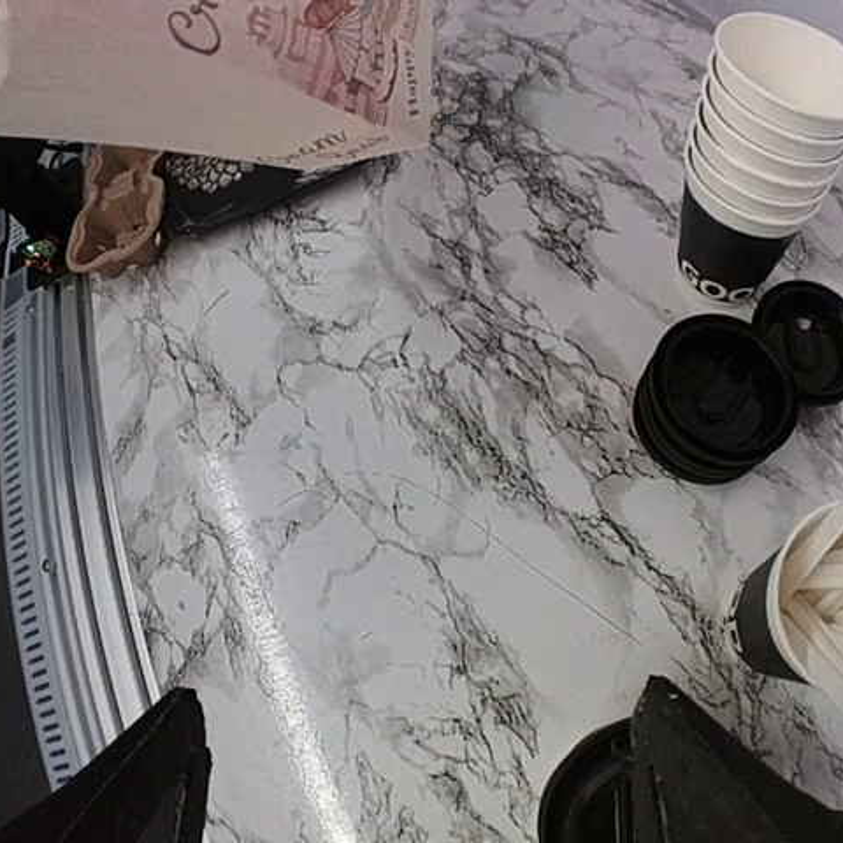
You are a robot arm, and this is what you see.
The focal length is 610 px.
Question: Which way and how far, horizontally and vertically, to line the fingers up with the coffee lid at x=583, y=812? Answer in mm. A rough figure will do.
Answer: 62 mm right, 125 mm down.

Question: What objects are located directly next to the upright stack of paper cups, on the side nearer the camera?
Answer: Plastic cup lids

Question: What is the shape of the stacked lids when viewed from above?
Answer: Round

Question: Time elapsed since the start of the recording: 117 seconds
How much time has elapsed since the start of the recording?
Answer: 117 seconds have elapsed since the start of the recording.

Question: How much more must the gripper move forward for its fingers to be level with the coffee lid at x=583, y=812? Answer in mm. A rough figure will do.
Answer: About 41 mm.

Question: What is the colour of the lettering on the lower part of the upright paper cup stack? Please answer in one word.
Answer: White

